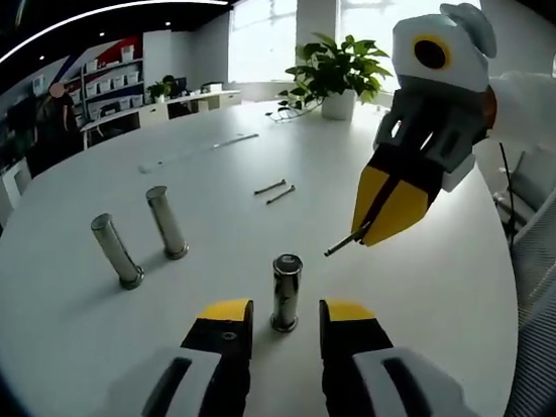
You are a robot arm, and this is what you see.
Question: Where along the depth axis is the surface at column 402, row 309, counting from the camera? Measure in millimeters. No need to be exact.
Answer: About 134 mm from the camera.

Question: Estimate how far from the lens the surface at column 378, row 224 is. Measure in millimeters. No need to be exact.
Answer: Maybe 118 mm.

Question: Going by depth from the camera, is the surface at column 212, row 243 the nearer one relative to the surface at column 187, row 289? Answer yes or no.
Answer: no

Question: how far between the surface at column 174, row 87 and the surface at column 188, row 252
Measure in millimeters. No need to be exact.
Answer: About 3644 mm apart.

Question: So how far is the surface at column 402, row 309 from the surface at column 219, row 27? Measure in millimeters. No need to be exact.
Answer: About 5080 mm apart.

